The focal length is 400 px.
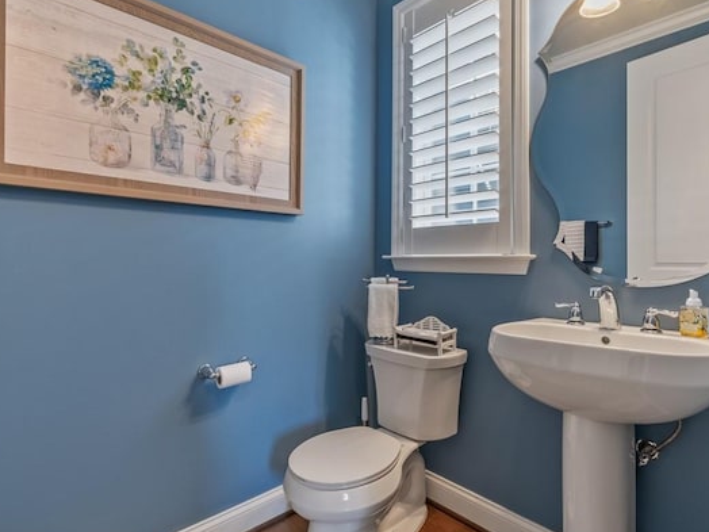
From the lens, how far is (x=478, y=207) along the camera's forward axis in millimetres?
1558

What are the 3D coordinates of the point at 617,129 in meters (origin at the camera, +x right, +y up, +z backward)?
(0.83, 0.43, -1.24)

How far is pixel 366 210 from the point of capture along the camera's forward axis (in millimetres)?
1944

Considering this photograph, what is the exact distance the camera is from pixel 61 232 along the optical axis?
3.89ft

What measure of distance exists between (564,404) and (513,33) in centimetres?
127

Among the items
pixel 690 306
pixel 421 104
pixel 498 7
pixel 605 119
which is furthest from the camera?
pixel 421 104

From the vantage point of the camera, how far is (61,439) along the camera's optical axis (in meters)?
1.19

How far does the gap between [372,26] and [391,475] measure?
6.47 feet

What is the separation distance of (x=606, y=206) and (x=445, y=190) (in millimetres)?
605

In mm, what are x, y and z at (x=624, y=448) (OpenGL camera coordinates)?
(745, -503, -1074)

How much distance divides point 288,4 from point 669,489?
2140mm

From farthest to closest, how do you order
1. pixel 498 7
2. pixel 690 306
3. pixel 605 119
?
pixel 498 7 > pixel 605 119 > pixel 690 306

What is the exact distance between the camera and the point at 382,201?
76.7 inches

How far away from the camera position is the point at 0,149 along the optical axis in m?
1.08

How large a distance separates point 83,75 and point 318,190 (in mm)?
870

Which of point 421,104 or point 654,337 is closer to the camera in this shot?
point 654,337

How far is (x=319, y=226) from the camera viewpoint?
5.80ft

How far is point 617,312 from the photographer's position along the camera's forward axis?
1196 mm

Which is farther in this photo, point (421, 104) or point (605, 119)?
point (421, 104)

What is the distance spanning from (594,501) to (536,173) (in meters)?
1.02

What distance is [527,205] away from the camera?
142 centimetres

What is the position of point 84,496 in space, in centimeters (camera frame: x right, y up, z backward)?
(-80, -69, -122)

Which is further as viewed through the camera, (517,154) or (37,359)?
(517,154)
